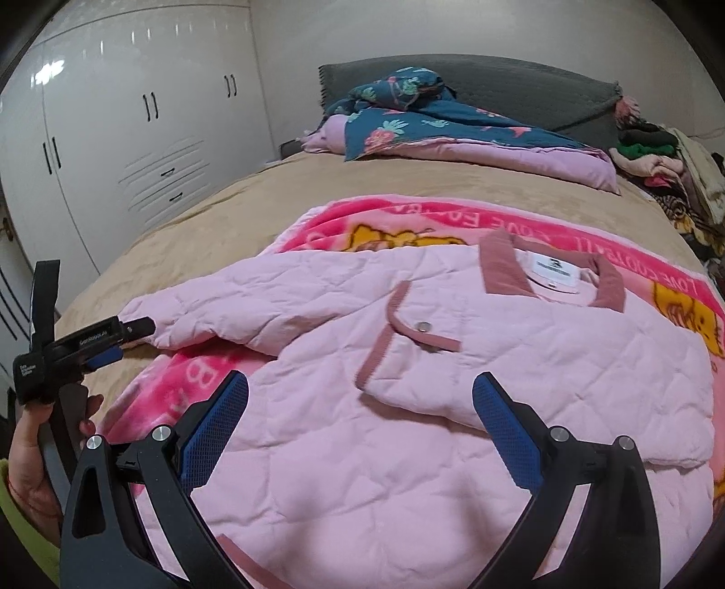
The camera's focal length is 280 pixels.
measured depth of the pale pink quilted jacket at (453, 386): 196 mm
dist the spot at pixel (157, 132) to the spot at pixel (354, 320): 2141 mm
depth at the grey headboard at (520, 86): 1149 mm
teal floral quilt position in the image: (431, 127)
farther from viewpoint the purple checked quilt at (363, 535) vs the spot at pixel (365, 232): no purple checked quilt visible
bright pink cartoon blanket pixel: (408, 221)
